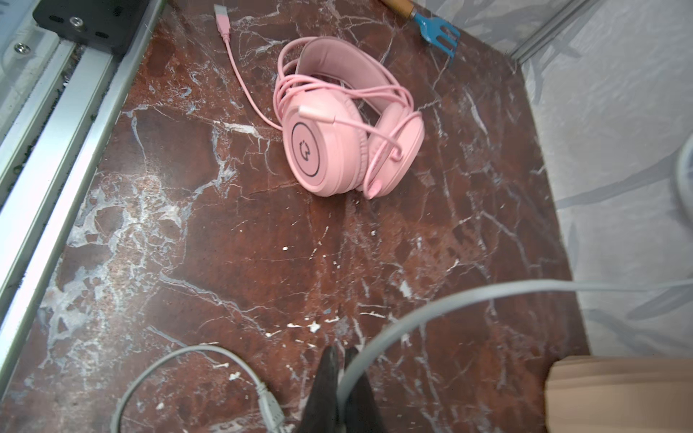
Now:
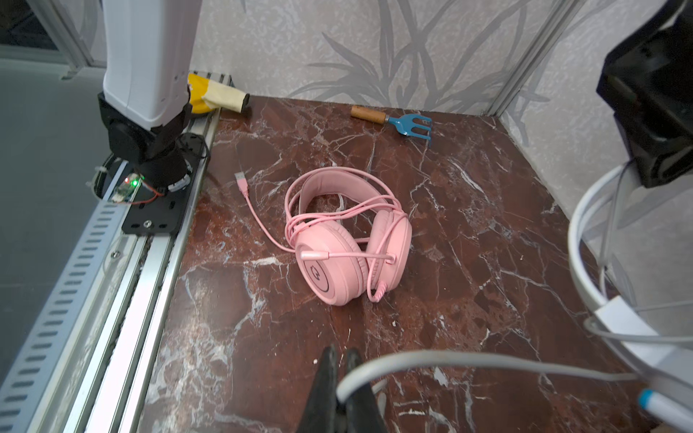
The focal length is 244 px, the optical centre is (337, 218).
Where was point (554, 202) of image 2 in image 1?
[543, 166]
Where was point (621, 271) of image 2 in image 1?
[575, 240]
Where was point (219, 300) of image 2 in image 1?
[177, 155]
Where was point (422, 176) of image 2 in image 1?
[433, 96]
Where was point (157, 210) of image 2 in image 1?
[92, 9]
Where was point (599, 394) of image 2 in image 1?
[528, 329]
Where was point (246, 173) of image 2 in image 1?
[230, 11]
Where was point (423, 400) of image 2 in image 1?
[386, 306]
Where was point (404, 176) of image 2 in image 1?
[416, 89]
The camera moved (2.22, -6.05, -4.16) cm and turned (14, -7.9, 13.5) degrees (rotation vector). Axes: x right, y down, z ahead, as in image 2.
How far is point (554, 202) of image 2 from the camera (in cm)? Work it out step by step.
Match in image 1: (543, 166)
Lens distortion: small
Corrected for the turn = (543, 166) rotated by (-14, 7.9, -13.5) degrees = (582, 169)
Parallax in y = 169 − 202 = -33 px
Pixels from centre = 169 − 218 = -49 px
Depth = (focal length × move down − pixels from centre × move ahead) ÷ parallax = (244 × (-6.05) − (-49) × (-4.16)) ÷ (-33) = (-1476.2 − 203.84) ÷ (-33) = -1680.04 ÷ (-33) = 50.9 cm
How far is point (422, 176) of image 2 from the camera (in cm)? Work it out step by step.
Match in image 1: (433, 96)
Lens distortion: small, but non-square pixels can throw off triangulation
Depth ≈ 50.1 cm
